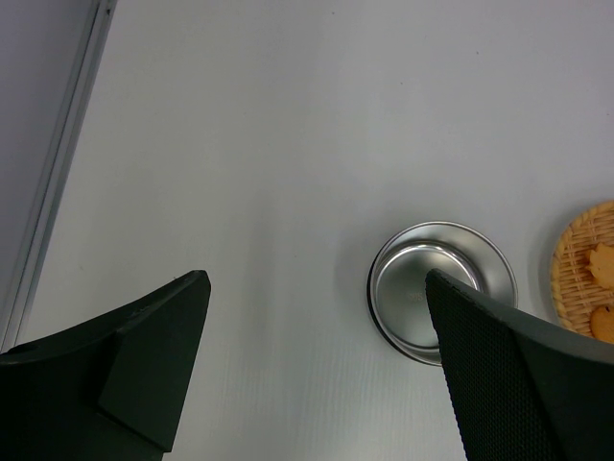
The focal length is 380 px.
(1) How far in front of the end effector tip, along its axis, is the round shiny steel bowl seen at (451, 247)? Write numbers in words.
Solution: Fourteen centimetres
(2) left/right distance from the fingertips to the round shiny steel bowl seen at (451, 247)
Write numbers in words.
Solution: Thirteen centimetres right
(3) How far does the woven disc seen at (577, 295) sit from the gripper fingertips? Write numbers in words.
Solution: Thirty-one centimetres
